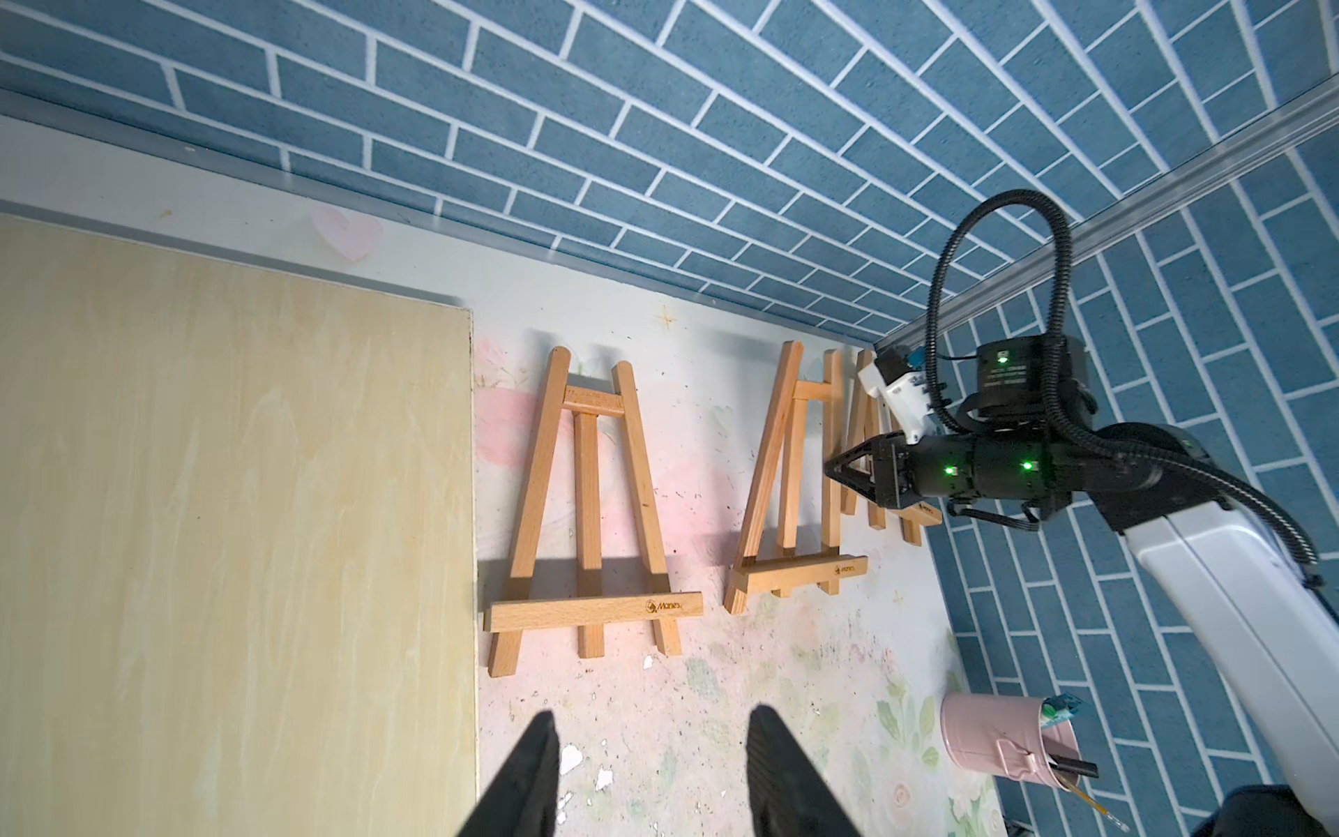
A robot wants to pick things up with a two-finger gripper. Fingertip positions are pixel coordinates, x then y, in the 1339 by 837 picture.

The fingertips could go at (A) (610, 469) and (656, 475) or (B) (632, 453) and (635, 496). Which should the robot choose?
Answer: A

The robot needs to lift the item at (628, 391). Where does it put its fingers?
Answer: [[607, 453], [653, 464]]

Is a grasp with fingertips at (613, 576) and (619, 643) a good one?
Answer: Yes

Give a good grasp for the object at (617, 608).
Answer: [[593, 585], [595, 638]]

